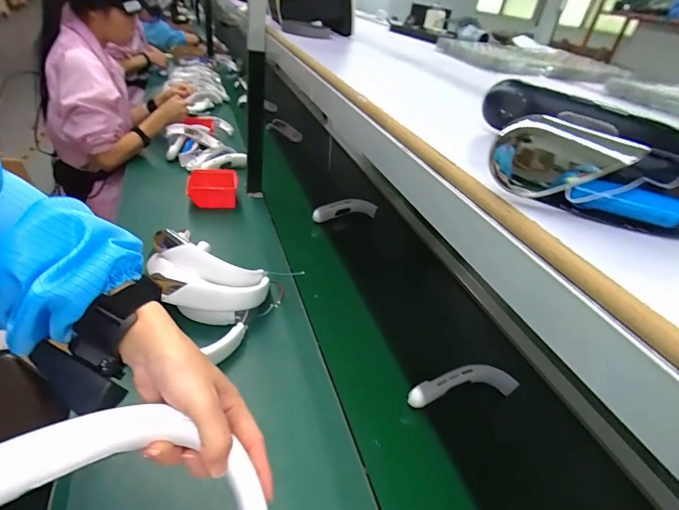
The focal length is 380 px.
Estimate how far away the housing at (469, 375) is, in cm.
66.2
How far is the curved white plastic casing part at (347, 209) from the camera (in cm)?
113.6
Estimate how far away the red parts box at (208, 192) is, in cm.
108.5
